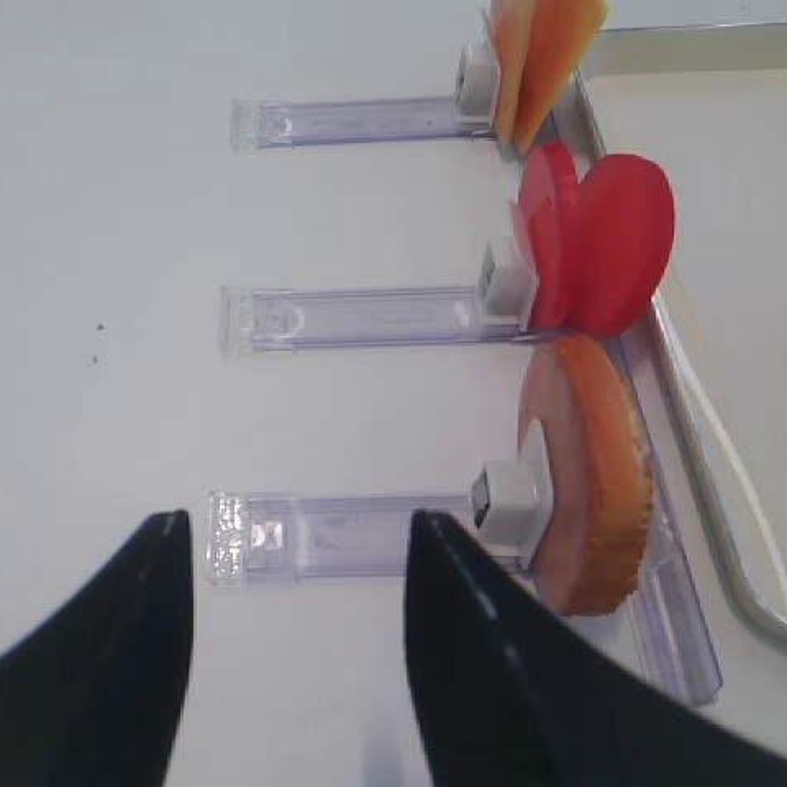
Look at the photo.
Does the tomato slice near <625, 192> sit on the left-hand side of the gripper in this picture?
No
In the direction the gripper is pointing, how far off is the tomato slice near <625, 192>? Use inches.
9.1 inches
